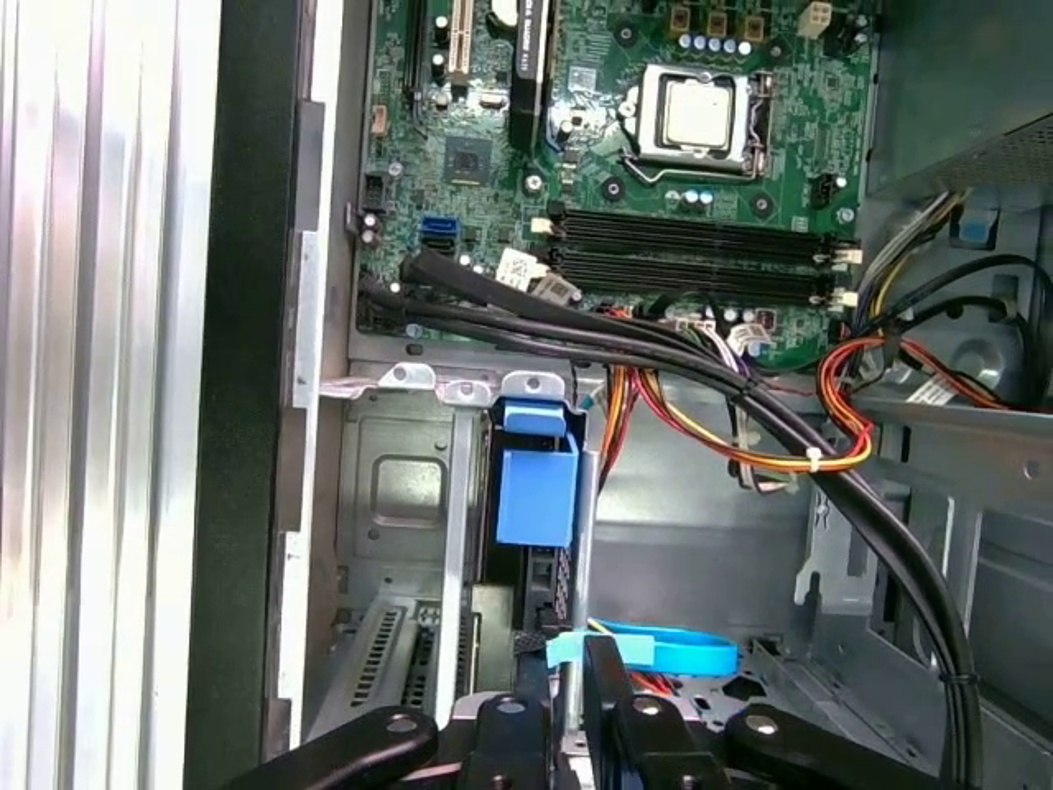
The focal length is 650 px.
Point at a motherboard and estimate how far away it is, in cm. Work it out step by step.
Pixel: (652, 157)
Edges: (367, 149), (859, 186)
Apparent span = √((859 − 367)² + (186 − 149)²) = 493 px
Physical span ≈ 24.5 cm
Distance from the camera = focal length × physical span / apparent span = 650 × 24.5 / 493 = 32.3 cm
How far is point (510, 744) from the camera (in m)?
0.098
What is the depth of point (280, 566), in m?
0.165
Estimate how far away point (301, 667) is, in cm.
17.0
